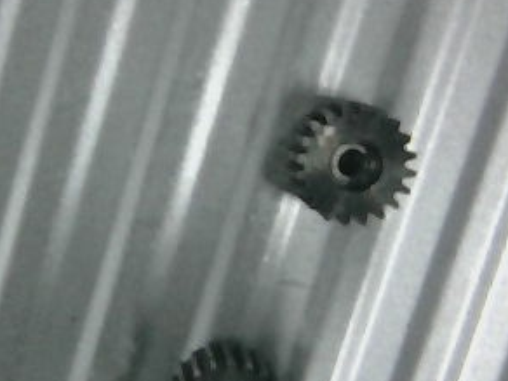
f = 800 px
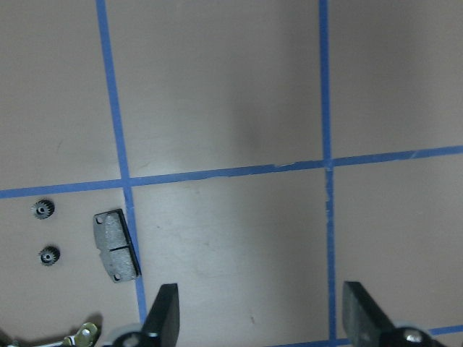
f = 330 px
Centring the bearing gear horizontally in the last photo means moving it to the right.
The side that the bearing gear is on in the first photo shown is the right.
